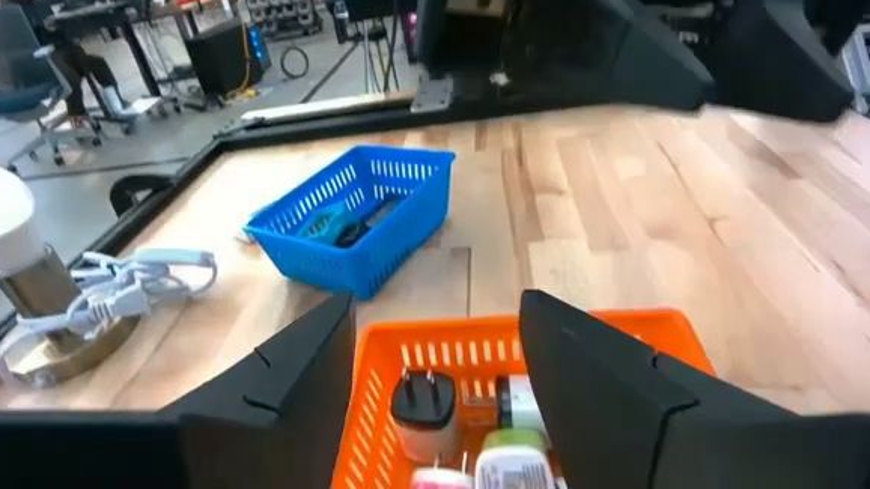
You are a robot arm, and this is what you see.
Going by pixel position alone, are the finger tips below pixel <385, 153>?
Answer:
Yes.
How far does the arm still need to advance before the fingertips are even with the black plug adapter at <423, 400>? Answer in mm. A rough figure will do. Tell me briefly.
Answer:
Something like 90 millimeters.
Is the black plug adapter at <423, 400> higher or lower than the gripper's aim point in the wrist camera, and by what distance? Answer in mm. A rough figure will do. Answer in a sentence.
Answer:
Moving 102 millimeters down aligns it.
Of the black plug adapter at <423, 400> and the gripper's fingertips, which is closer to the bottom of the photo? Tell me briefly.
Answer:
The black plug adapter at <423, 400> is closer to the bottom edge than the gripper's fingertips.
